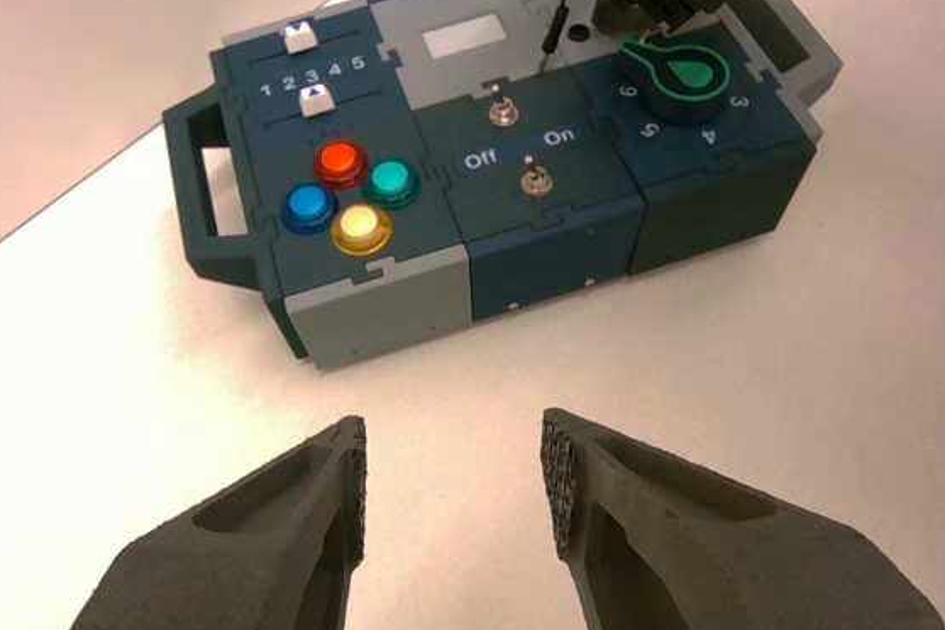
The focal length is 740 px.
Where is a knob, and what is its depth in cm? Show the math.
Position in the image: (679, 75)
Endpoints: (632, 81), (727, 86)
Apparent size = sqrt((727 - 632)^2 + (86 - 81)^2) = 95 px
Real size: about 5.0 cm
Depth = focal length * real size / apparent size = 740 * 5.0 / 95 = 38.9 cm
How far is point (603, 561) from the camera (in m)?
0.117
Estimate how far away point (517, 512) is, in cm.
40.6
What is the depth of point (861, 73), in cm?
52.2
